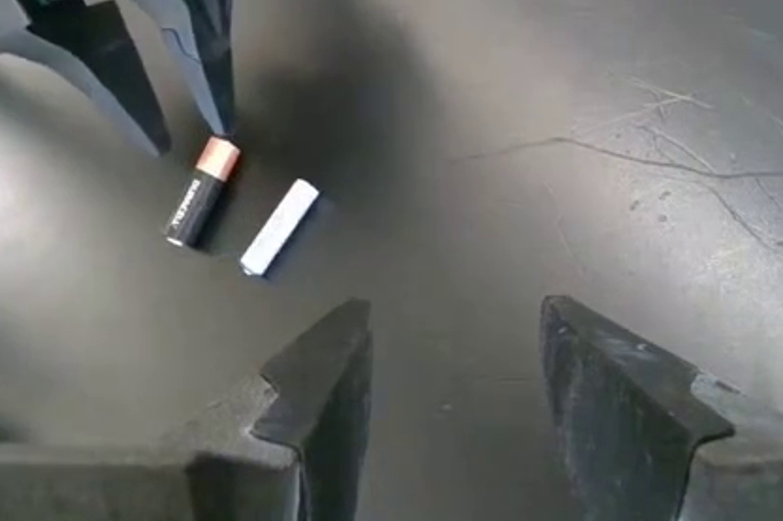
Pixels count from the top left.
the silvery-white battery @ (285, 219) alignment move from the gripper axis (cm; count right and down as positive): -5.3, 3.1
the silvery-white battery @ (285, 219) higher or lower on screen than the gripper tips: higher
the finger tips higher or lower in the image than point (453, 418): higher
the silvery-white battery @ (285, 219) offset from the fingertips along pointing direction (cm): 13.6
